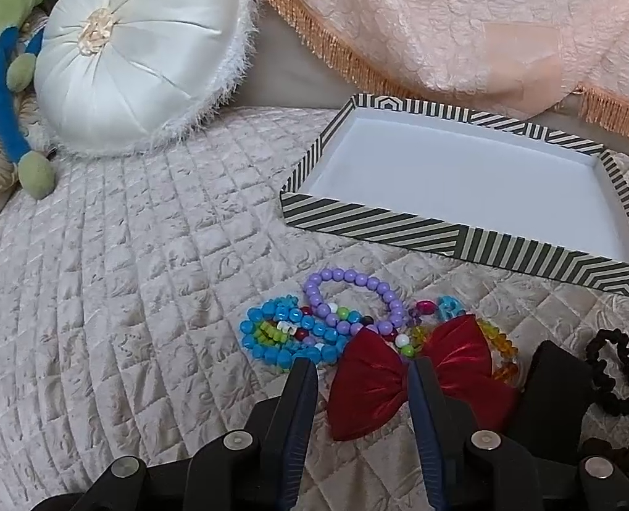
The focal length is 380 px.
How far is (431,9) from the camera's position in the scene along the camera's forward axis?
0.41 m

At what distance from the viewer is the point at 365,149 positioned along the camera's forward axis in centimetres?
41.8

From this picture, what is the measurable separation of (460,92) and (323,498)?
0.46 m

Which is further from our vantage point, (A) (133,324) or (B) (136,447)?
(A) (133,324)

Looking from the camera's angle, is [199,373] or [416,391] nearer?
[416,391]

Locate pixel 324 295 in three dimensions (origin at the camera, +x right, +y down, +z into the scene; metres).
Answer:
(0.008, 0.030, 0.278)

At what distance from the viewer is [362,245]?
31.6 cm

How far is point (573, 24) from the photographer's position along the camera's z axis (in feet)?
1.10

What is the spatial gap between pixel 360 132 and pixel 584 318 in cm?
32.5

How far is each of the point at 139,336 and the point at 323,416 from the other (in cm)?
15.3

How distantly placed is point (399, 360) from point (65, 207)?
0.44 meters

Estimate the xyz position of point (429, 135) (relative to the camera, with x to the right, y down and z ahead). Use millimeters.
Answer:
(137, -148, 432)

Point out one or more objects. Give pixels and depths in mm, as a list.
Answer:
- striped tray [463,237]: 272 mm
- red velvet bow [463,357]: 205 mm
- round white satin cushion [136,49]: 403 mm

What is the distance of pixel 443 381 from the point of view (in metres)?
0.20

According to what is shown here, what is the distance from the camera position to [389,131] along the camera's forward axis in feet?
1.45

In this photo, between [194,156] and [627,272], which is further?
[194,156]

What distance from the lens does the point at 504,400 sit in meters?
0.18

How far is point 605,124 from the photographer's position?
393 mm
